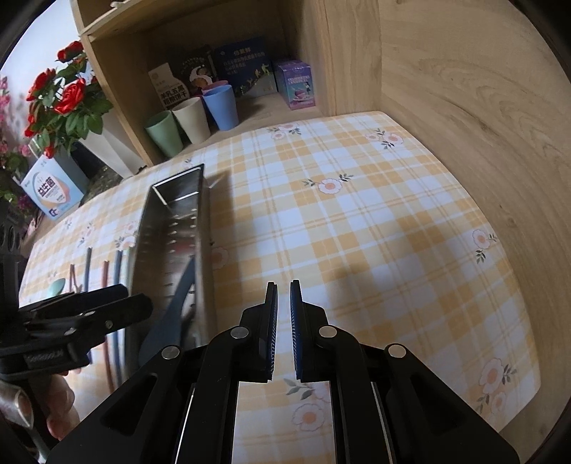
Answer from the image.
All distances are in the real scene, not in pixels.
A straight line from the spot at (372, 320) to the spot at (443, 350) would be 3 inches long.
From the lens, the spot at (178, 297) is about 8 inches away.
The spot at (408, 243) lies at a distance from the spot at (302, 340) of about 7 inches.
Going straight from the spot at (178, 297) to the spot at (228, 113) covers 17 inches.
